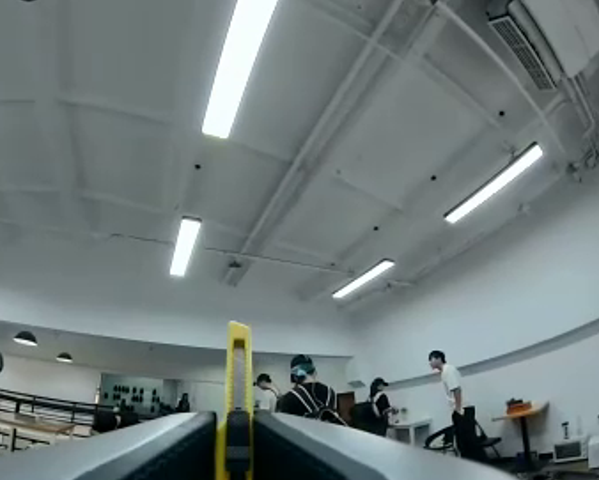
From where the picture was taken, pixel (x=91, y=358) is about 5.34 metres away.
From the viewpoint, pixel (x=66, y=371) is farther than pixel (x=91, y=326) by approximately 1.60 metres.
The difference in camera distance, pixel (x=318, y=340) minus pixel (x=204, y=68), is 3.39 metres.
The camera depth at pixel (x=330, y=181) is 3.41 metres.
